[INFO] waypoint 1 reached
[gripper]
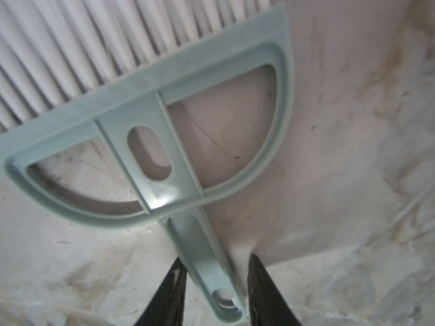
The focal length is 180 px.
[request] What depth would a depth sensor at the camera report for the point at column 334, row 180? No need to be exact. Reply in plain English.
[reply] The point at column 334, row 180 sits about 8 centimeters away.
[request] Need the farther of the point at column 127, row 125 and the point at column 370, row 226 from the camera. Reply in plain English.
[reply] Probably the point at column 370, row 226.
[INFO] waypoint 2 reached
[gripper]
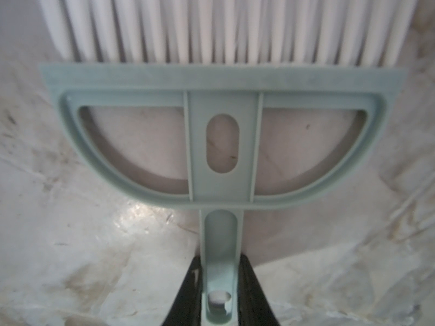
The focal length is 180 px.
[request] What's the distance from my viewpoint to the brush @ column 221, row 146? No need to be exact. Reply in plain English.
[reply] 7 centimeters or so.
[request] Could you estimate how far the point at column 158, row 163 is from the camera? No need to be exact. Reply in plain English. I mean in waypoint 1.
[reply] Estimated at 7 centimeters.
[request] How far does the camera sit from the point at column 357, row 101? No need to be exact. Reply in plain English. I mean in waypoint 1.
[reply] Somewhere near 6 centimeters.
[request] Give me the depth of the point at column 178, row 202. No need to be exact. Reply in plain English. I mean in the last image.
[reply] About 7 centimeters.
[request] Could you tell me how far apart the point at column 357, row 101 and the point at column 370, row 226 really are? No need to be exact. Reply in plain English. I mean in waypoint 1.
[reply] roughly 6 centimeters
